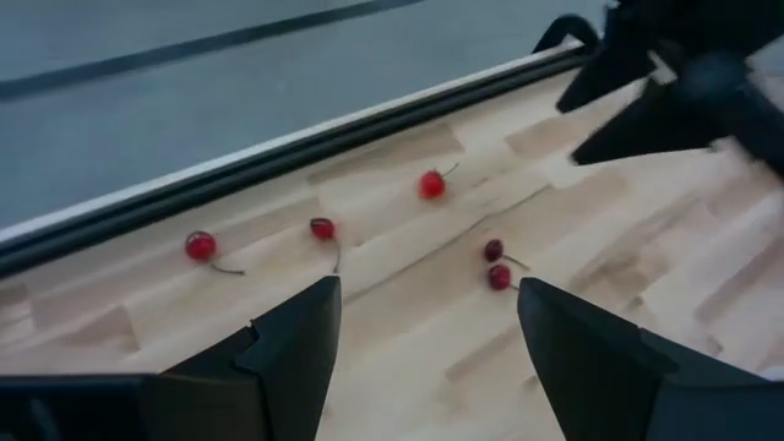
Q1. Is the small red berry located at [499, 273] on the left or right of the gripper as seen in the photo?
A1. Right

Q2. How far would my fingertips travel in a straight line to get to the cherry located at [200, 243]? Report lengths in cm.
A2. 27.1 centimeters

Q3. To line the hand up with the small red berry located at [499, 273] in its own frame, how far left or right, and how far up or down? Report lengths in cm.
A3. Right 8.4 centimeters / down 11.1 centimeters

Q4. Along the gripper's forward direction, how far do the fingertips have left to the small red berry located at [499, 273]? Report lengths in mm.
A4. 231 millimeters

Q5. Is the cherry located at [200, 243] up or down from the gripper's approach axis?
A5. Down

